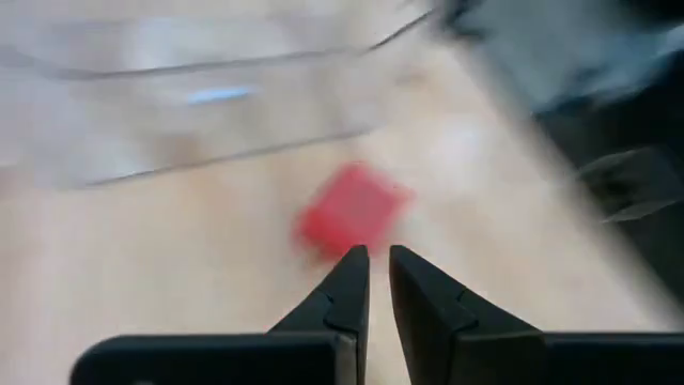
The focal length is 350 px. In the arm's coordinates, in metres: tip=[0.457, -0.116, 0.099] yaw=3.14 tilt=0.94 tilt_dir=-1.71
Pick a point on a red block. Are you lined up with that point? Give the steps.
Red block: at (353, 210)
Spot straight below the gripper: (330, 327)
Gap right in the image ≈ 0.008 m
Gap up in the image ≈ 0.060 m
Image right, in the arm's axes = (cos(yaw), sin(yaw)) = (cos(3.14), sin(3.14)) = (-1.000, 0.002)
Image up, in the arm's axes = (-sin(yaw), cos(yaw)) = (-0.002, -1.000)
Move = gap right × image right + gap up × image up = 0.008 × (-1.000, 0.002) + 0.060 × (-0.002, -1.000) = (-0.008, -0.060) m
New position = tip + move = (0.457, -0.116) + (-0.008, -0.060) = (0.449, -0.176) m
Length of the move = √((-0.008)² + (-0.060)²) = 0.061 m
Lined up (within 0.02 m)? 0.061 ≥ 0.02, so no
